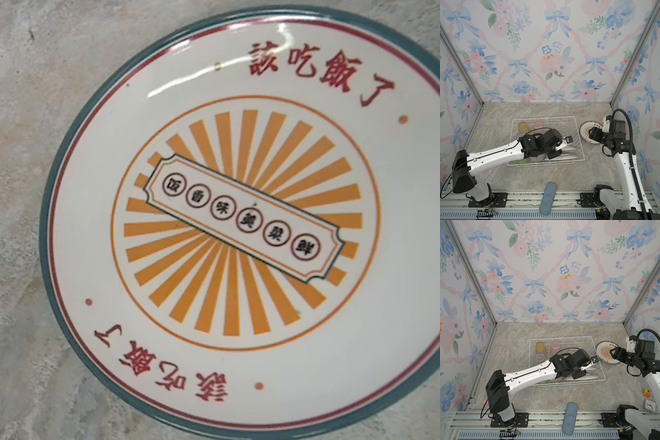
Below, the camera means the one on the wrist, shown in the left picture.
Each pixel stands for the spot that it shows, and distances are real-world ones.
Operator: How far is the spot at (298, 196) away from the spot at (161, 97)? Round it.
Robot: ~9 cm
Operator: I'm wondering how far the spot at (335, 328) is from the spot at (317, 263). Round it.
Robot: ~3 cm
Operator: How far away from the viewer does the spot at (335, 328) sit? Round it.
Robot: ~29 cm
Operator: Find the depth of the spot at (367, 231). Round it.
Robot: ~30 cm
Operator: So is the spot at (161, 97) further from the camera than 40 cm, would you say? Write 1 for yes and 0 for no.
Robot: 0
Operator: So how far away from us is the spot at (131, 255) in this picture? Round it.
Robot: ~31 cm
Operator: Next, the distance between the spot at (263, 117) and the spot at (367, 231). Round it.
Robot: ~7 cm
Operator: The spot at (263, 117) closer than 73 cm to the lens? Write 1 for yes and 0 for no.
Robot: 1
